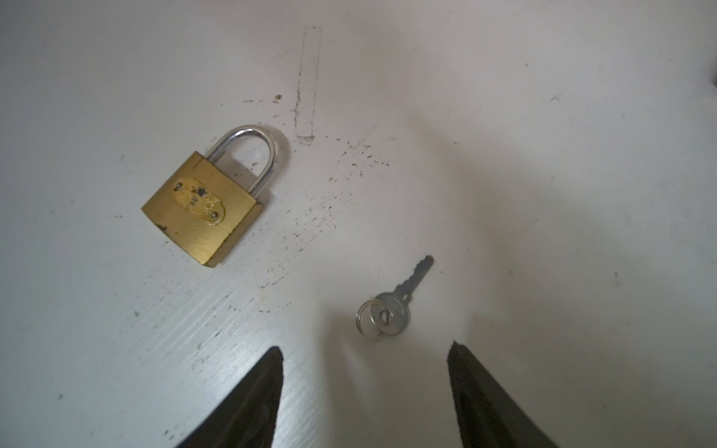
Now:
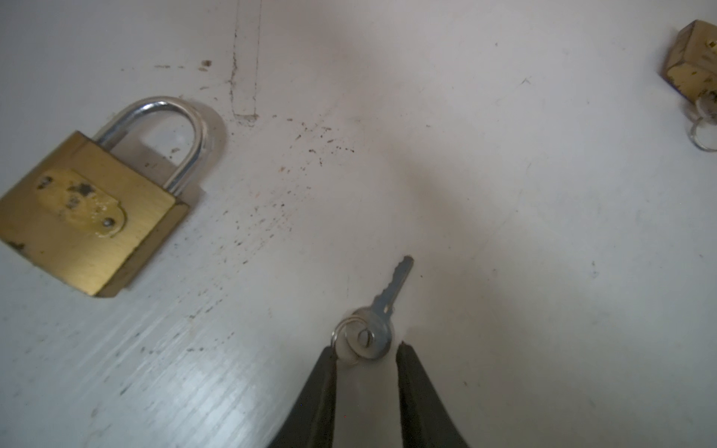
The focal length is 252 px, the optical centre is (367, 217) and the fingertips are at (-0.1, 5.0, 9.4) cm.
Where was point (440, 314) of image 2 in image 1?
[454, 306]
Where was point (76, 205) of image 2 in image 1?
[196, 202]
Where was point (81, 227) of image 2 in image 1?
[198, 217]
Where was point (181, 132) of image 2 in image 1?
[259, 150]
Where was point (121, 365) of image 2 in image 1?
[216, 316]
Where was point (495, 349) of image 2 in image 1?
[505, 341]
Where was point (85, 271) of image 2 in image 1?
[200, 247]
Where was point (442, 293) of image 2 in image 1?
[457, 288]
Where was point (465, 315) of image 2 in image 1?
[478, 309]
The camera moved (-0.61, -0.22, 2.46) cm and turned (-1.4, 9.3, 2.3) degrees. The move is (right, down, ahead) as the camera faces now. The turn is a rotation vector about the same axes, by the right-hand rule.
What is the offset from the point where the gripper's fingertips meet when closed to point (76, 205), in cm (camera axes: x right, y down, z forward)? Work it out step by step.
In image 1: (196, 202)
Lens distortion: small
Corrected for the turn = (196, 202) rotated by (1.4, -9.3, -2.3) degrees = (127, 202)
Parallax in x = 127 − 76 = 51 px
Pixels from centre = 127 − 367 = -240 px
Depth = (focal length × move right − pixels from centre × move ahead) ÷ parallax = (252 × (-0.61) − (-240) × 2.46) ÷ 51 = (-153.72 − (-590.4)) ÷ 51 = 436.68 ÷ 51 = 8.6 cm
Right of the camera = (x − centre x) × depth ÷ focal length = (76 − 367) × 8.6 ÷ 252 = -9.9 cm
Down from the camera = (y − centre y) × depth ÷ focal length = (205 − 217) × 8.6 ÷ 252 = -0.4 cm
From the fingertips = (right, down, depth) − fingertips = (-9.9, -0.4, 8.6) − (-0.1, 5.0, 9.4) = (-9.8, -5.4, -0.8) cm
If I closed now, would that point be between the fingertips? no
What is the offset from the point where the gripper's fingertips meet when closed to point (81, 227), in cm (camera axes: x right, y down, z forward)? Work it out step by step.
In image 1: (198, 217)
Lens distortion: small
Corrected for the turn = (198, 217) rotated by (1.4, -9.3, -2.3) degrees = (131, 219)
Parallax in x = 131 − 81 = 50 px
Pixels from centre = 131 − 367 = -236 px
Depth = (focal length × move right − pixels from centre × move ahead) ÷ parallax = (252 × (-0.61) − (-236) × 2.46) ÷ 50 = (-153.72 − (-580.56)) ÷ 50 = 426.84 ÷ 50 = 8.5 cm
Right of the camera = (x − centre x) × depth ÷ focal length = (81 − 367) × 8.5 ÷ 252 = -9.6 cm
Down from the camera = (y − centre y) × depth ÷ focal length = (227 − 217) × 8.5 ÷ 252 = 0.3 cm
From the fingertips = (right, down, depth) − fingertips = (-9.6, 0.3, 8.5) − (-0.1, 5.0, 9.4) = (-9.5, -4.7, -0.9) cm
If I closed now, would that point be between the fingertips? no
